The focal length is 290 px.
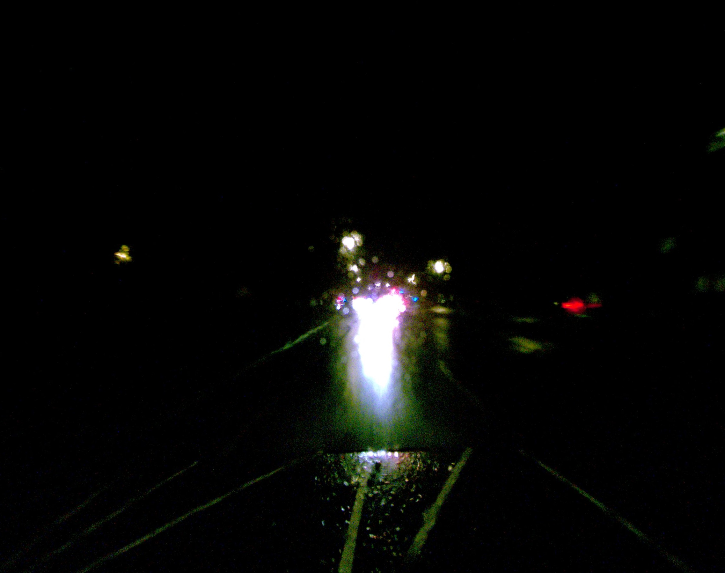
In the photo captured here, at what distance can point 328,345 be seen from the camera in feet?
36.5

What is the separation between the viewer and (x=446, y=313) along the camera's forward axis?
81.4ft

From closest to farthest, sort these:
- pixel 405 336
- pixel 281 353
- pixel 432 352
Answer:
pixel 432 352 → pixel 281 353 → pixel 405 336

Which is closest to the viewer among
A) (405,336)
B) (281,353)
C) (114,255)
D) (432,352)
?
(432,352)

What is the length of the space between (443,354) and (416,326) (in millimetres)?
9223

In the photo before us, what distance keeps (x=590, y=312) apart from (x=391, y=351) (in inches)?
521

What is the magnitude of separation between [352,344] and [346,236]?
10.2 m

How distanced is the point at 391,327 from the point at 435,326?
253 cm

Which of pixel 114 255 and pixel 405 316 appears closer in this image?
pixel 114 255

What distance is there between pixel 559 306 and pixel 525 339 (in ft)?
31.1

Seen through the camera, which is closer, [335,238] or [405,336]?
[405,336]

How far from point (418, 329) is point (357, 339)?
449 centimetres

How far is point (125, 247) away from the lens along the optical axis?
16.9 meters

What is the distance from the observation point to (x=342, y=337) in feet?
44.1

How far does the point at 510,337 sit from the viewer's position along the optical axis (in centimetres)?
1139

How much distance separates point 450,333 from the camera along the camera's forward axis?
13.2 metres

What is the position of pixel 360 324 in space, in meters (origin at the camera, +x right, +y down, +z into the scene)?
(-0.06, 2.59, 19.72)

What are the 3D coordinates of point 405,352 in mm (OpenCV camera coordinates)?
(1402, 2100, 9127)

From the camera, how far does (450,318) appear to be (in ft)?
69.0

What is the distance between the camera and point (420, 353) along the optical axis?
28.8ft

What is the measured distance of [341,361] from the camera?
26.2 ft

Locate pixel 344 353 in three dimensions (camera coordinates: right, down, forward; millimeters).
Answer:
(-567, 2177, 9415)

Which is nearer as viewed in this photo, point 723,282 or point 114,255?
point 114,255
